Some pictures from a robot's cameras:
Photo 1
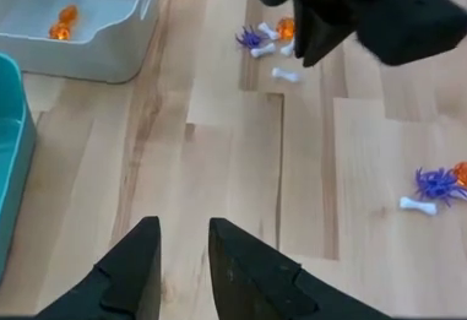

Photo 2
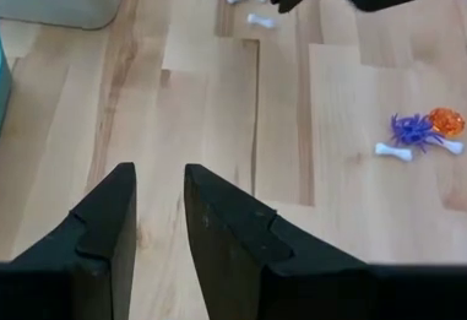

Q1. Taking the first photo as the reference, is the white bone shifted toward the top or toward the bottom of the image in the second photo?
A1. Toward the top.

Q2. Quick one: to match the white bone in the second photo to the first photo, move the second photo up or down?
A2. Down.

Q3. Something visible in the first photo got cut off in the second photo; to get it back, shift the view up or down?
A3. Up.

